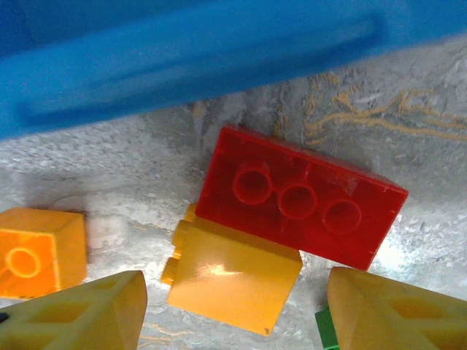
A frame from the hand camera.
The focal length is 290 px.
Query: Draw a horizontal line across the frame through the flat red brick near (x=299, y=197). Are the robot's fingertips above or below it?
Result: below
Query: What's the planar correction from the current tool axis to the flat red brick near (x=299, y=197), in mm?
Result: 21 mm right, 24 mm up
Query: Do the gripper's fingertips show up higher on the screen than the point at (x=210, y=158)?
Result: no
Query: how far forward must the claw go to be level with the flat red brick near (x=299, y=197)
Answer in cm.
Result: 1.5 cm
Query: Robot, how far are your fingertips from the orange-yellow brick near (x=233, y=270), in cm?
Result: 0.5 cm
